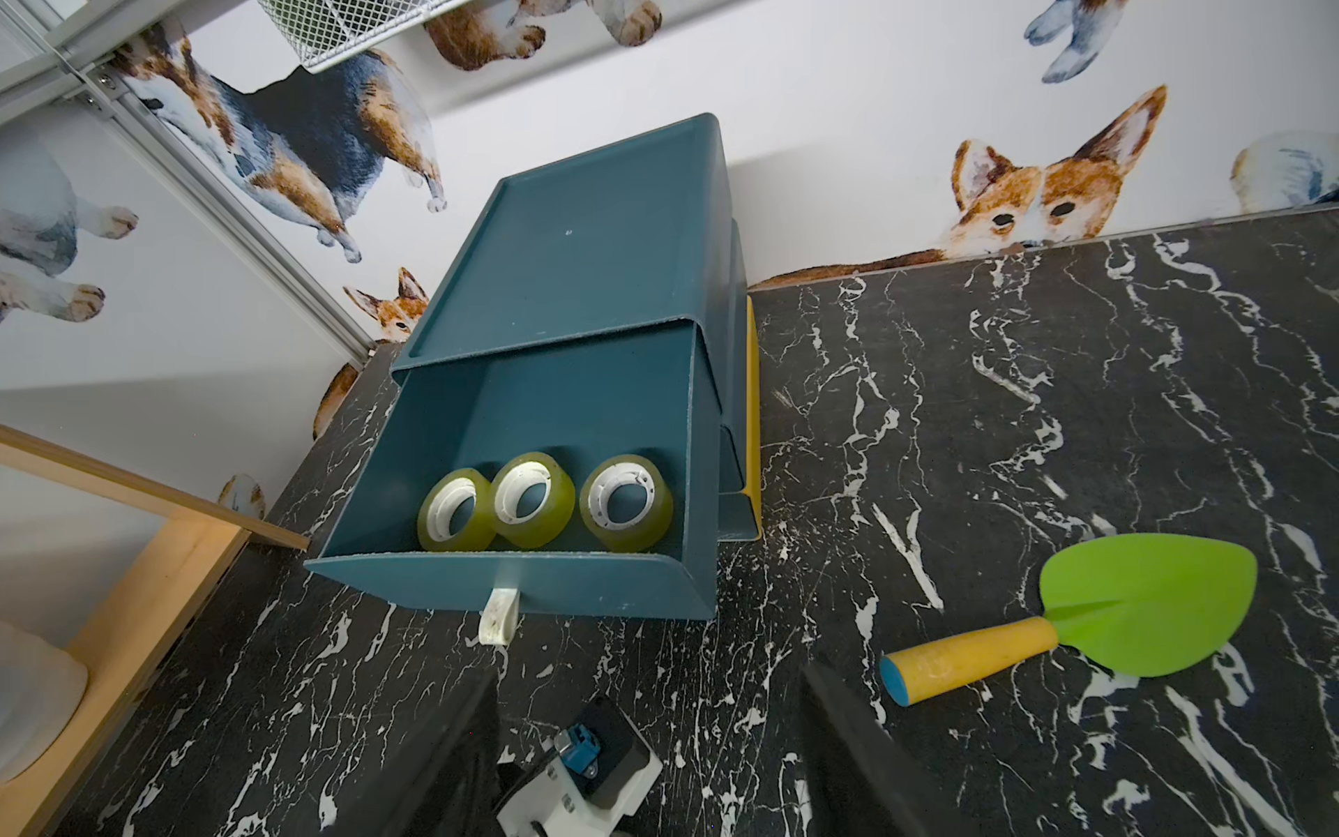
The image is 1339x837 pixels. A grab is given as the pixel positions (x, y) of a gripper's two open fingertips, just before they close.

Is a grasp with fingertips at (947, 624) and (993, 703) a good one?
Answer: Yes

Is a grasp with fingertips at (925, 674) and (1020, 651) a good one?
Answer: No

